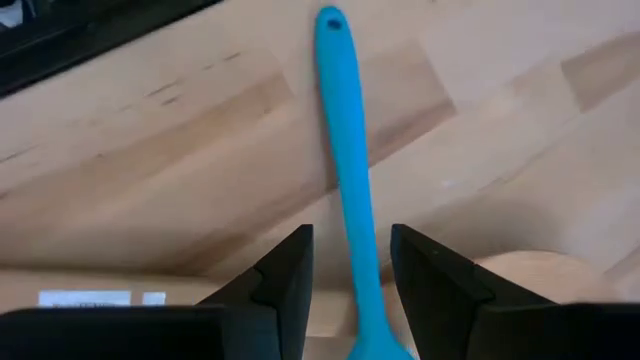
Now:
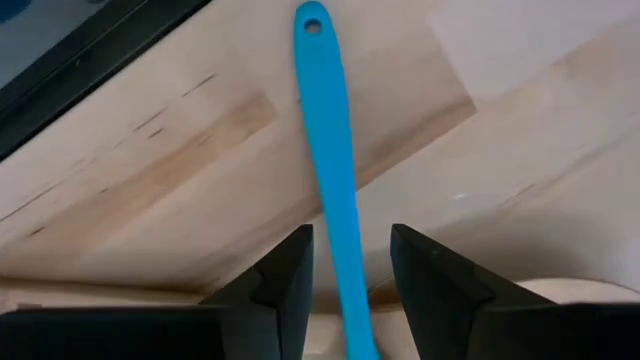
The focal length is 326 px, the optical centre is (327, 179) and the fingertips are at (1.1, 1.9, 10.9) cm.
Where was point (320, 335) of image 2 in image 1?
[330, 316]
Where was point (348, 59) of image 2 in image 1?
[358, 59]
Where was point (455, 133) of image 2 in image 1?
[440, 130]
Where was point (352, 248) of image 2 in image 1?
[365, 227]
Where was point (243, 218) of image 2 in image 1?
[253, 194]
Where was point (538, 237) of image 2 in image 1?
[506, 221]
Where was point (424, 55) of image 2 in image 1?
[416, 64]
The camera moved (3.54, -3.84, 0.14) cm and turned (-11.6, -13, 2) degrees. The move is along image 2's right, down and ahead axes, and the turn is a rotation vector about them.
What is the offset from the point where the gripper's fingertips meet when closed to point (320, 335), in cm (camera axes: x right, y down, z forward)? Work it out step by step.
In image 1: (330, 316)
Lens distortion: small
With the camera's turn undone = (330, 316) rotated by (11.6, 13, -2) degrees = (407, 245)
Parallax in y = 245 - 335 = -90 px
Pixels from centre = 245 - 179 = 66 px
Depth = (focal length * move down - pixels from centre * move ahead) / parallax = (326 * (-3.84) - 66 * 0.14) / (-90) = (-1251.84 - 9.24) / (-90) = -1261.08 / (-90) = 14.0 cm
Right of the camera = (x - centre x) * depth / focal length = (320 - 327) * 14.0 / 326 = -0.3 cm
Down from the camera = (y - centre y) * depth / focal length = (335 - 179) * 14.0 / 326 = 6.7 cm
From the fingertips = (right, down, depth) - fingertips = (-0.3, 6.7, 14.0) - (1.1, 1.9, 10.9) = (-1.4, 4.8, 3.1) cm
Would closing now pinch that exact spot? no
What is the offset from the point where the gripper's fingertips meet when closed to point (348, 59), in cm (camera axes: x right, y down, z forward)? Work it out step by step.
In image 1: (358, 59)
Lens distortion: small
With the camera's turn undone = (358, 59) rotated by (11.6, 13, -2) degrees = (437, -35)
Parallax in y = -35 - 59 = -94 px
Pixels from centre = -35 - 179 = -214 px
Depth = (focal length * move down - pixels from centre * move ahead) / parallax = (326 * (-3.84) - (-214) * 0.14) / (-94) = (-1251.84 - (-29.96)) / (-94) = -1221.88 / (-94) = 13.0 cm
Right of the camera = (x - centre x) * depth / focal length = (348 - 327) * 13.0 / 326 = 0.8 cm
Down from the camera = (y - centre y) * depth / focal length = (59 - 179) * 13.0 / 326 = -4.8 cm
From the fingertips = (right, down, depth) - fingertips = (0.8, -4.8, 13.0) - (1.1, 1.9, 10.9) = (-0.3, -6.7, 2.1) cm
Would closing now pinch that exact spot? no
